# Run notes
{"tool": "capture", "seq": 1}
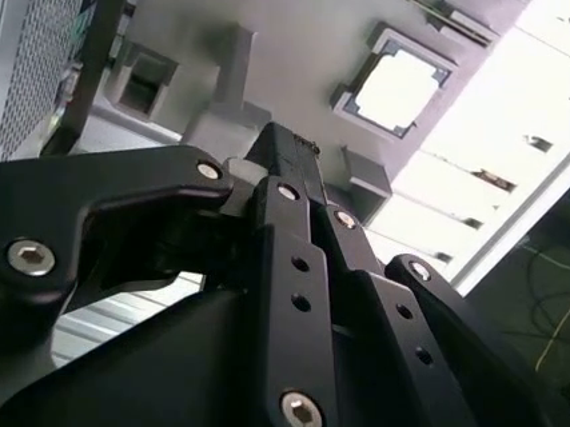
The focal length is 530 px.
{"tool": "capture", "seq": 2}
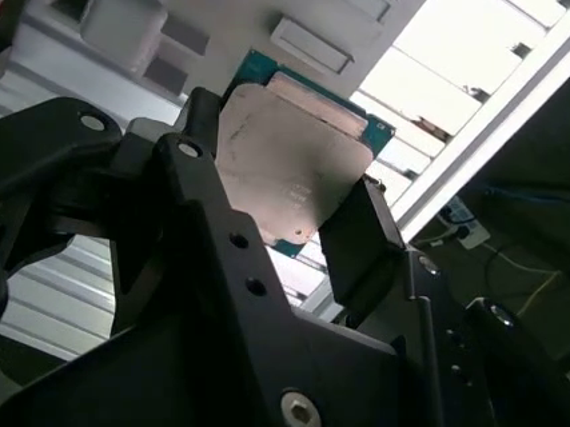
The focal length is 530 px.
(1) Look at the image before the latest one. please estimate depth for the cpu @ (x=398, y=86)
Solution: ~344 mm
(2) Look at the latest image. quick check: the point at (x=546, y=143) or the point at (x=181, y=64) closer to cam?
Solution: the point at (x=181, y=64)
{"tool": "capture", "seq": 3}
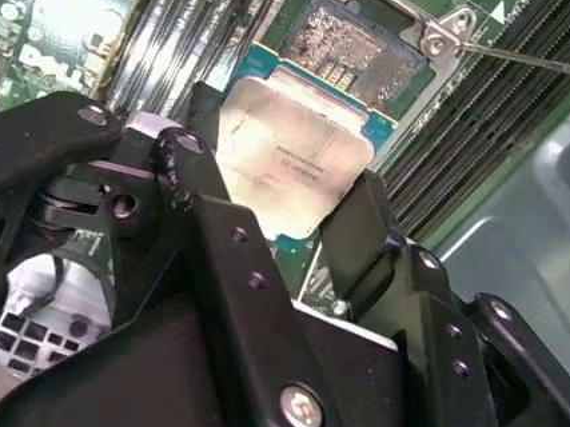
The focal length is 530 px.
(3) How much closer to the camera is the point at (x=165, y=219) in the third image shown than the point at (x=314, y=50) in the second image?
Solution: 249 mm
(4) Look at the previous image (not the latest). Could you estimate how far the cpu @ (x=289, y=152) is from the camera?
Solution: ~145 mm
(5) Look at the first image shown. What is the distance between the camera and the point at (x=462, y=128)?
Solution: ~386 mm
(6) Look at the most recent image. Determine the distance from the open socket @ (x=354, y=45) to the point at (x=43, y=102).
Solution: ~132 mm
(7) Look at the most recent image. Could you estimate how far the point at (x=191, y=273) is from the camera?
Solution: ~87 mm
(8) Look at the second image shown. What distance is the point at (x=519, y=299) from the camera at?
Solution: ~1637 mm
